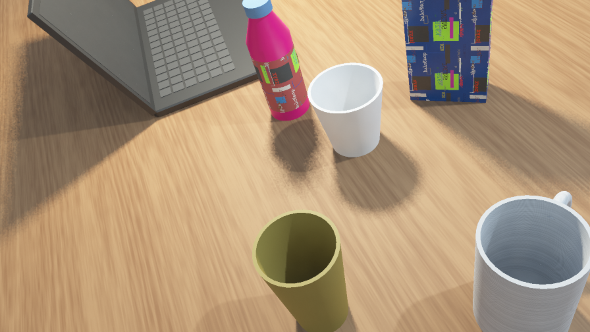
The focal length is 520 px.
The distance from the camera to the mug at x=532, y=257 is 424 mm.
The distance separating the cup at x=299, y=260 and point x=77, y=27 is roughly 422 mm.
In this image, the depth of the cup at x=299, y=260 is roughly 450 mm.
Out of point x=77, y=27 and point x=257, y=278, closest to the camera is point x=257, y=278.
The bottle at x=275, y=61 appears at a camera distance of 579 mm.
